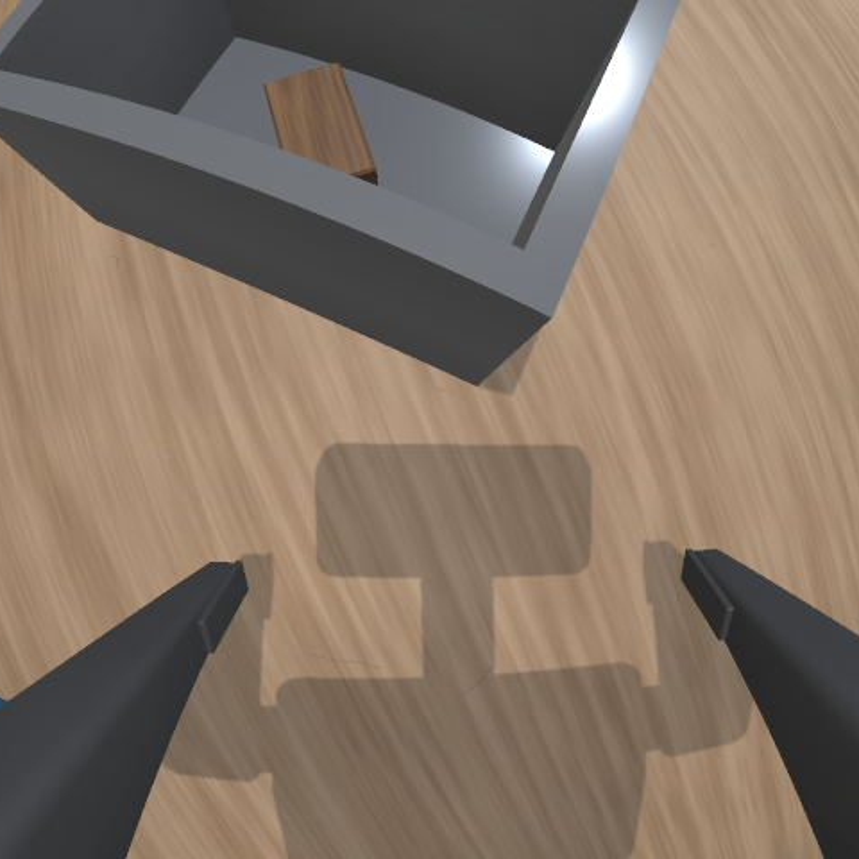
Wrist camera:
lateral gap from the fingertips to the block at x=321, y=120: 36 mm to the left
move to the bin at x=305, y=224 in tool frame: 24 mm to the left, then 69 mm up, then 16 mm back
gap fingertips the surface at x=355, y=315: 63 mm
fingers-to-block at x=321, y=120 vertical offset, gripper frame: 100 mm up
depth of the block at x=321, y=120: 126 mm
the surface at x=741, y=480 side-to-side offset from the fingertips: 84 mm to the right
